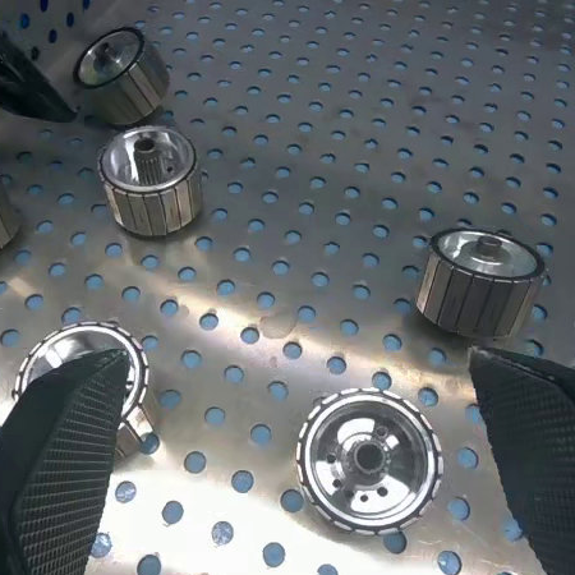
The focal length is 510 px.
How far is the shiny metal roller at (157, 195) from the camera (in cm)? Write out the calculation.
True size ≈ 4.2 cm
Endpoints: (137, 128), (169, 233)
Size in the image = √((169 − 137)² + (233 − 128)²) = 110 px
Distance from the camera = focal length × true size / size in the image = 510 × 4.2 / 110 = 19.5 cm
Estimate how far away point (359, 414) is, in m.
0.141
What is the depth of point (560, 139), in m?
0.234
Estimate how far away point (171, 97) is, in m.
0.246
